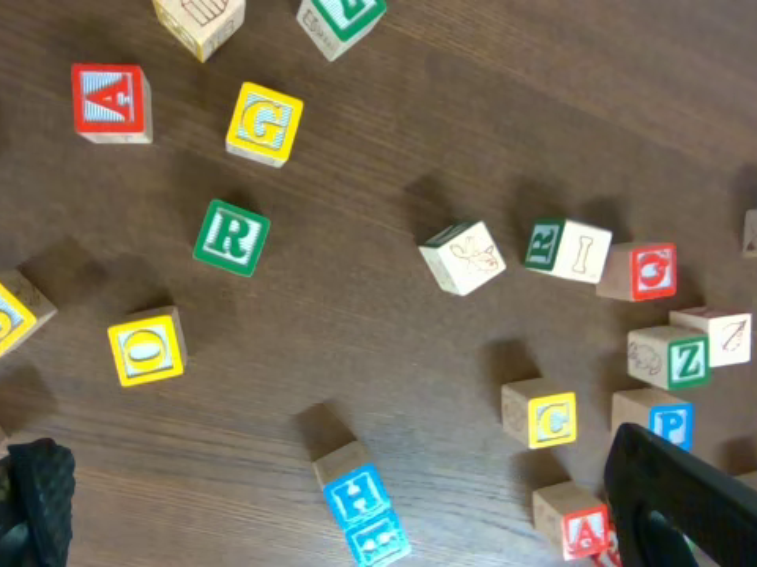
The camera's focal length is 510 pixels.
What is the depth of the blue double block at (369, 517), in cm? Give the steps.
True size ≈ 2.8 cm
Opposite edges: (344, 530), (391, 507)
Apparent size = √((391 − 344)² + (530 − 507)²) = 52 px
Distance from the camera = focal length × true size ÷ apparent size = 510 × 2.8 ÷ 52 = 27.5 cm
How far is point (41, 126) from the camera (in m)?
0.255
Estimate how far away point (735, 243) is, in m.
0.341
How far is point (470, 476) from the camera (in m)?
0.321
